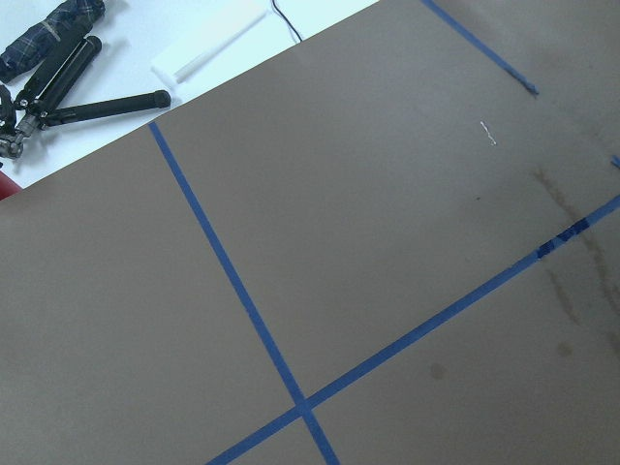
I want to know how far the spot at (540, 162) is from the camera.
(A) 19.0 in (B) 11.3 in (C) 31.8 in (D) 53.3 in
A
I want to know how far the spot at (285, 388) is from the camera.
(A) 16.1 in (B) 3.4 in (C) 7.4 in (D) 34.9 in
A
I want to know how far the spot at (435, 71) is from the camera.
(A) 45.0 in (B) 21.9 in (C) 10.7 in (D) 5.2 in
B
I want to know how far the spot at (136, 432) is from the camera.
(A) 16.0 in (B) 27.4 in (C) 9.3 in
A
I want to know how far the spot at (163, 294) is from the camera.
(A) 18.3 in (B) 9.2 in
A
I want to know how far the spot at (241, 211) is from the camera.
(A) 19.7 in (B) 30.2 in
A
